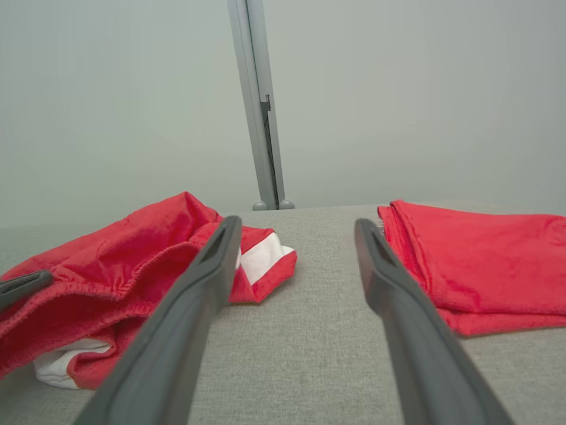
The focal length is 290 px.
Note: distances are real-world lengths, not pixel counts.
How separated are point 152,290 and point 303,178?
511mm

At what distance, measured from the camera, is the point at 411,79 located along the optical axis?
22.27 inches

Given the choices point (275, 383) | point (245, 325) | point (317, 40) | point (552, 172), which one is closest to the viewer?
point (275, 383)

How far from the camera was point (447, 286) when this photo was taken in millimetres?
226

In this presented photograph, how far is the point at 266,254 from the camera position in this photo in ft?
0.96

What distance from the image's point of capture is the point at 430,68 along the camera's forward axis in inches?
21.67

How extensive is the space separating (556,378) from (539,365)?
1.2 centimetres

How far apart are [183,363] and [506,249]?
12.00 inches

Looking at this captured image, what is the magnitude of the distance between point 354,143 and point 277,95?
0.20 meters

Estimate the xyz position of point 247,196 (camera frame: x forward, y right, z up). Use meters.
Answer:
(0.744, -0.091, 0.041)

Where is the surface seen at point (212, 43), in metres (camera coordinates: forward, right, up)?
(0.585, -0.143, 0.344)

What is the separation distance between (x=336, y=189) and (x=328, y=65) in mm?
276

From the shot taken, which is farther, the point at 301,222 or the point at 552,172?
the point at 552,172

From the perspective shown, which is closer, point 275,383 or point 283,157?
point 275,383

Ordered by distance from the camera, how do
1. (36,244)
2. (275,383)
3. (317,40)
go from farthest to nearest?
(317,40) → (36,244) → (275,383)

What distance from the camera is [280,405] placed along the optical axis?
188mm

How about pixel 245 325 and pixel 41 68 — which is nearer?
pixel 245 325

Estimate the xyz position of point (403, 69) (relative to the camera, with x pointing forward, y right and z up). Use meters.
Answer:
(0.559, 0.243, 0.288)

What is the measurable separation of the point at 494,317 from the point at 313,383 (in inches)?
5.99

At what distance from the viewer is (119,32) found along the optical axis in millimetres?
597

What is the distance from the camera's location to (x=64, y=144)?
73.8 cm

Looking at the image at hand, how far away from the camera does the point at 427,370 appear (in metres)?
0.06

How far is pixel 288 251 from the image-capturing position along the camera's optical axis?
11.56 inches
